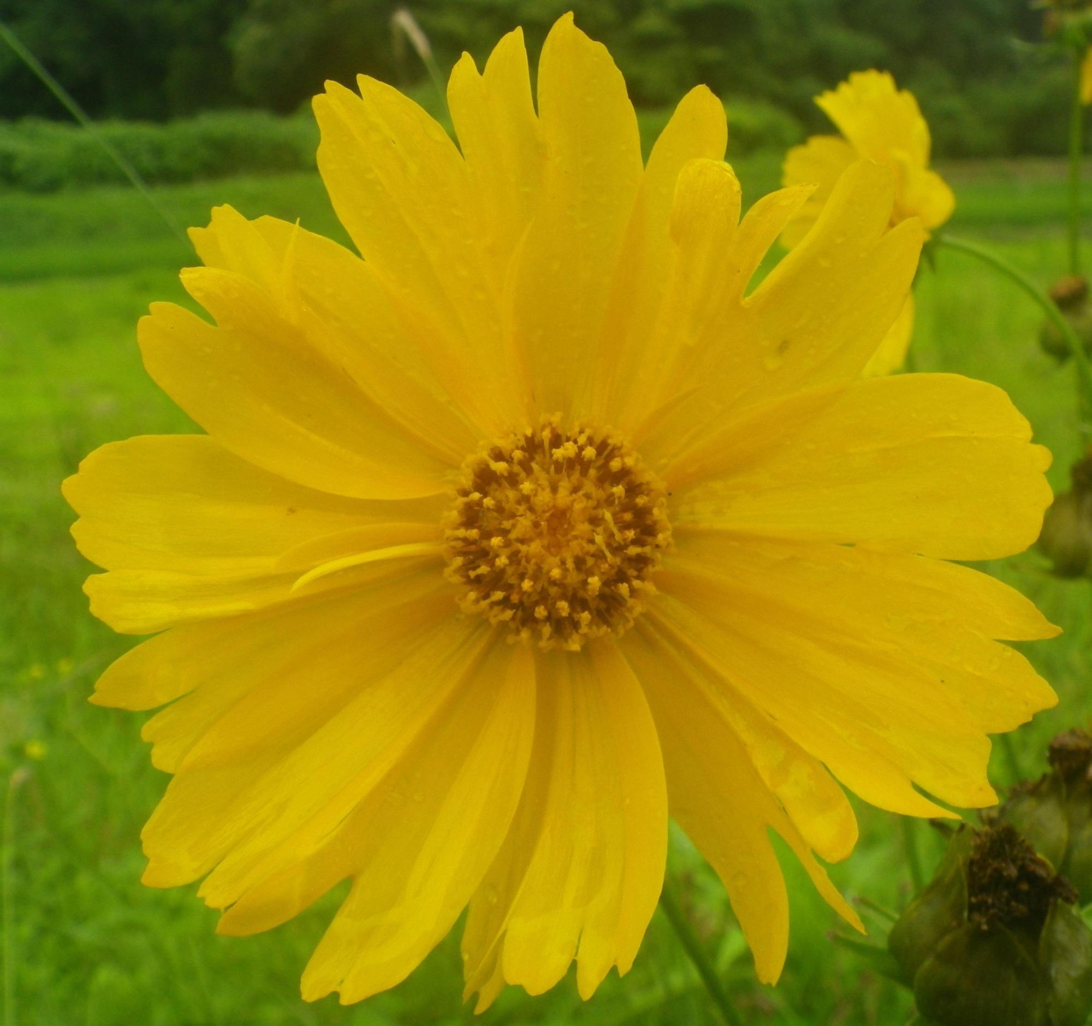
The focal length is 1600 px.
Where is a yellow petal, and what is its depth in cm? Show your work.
Pixel: (862, 658)
Edge pixels: (659, 573), (1016, 724)
Size in pixels = sqrt((1016 - 659)**2 + (724 - 573)**2) = 388 px
Actual size ~ 2.2 cm
Depth = focal length * actual size / size in pixels = 1600 * 2.2 / 388 = 9.1 cm
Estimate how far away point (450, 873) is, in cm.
9.1
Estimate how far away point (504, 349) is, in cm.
9.9
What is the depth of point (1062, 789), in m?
0.095
